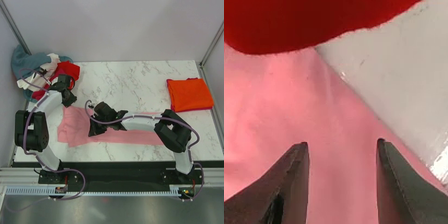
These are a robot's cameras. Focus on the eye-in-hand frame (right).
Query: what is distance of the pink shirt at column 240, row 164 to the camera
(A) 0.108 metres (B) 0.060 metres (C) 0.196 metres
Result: (C) 0.196 metres
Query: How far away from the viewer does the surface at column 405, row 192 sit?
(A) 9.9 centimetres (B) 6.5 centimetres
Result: (A) 9.9 centimetres
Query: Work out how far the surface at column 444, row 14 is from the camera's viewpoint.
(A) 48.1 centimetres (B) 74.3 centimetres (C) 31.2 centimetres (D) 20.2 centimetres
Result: (D) 20.2 centimetres
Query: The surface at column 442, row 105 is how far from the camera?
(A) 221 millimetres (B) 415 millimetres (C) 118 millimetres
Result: (A) 221 millimetres
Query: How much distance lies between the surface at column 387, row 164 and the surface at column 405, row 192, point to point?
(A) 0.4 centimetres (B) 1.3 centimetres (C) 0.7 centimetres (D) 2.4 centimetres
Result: (D) 2.4 centimetres
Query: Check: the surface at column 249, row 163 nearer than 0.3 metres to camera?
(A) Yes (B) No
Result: (A) Yes
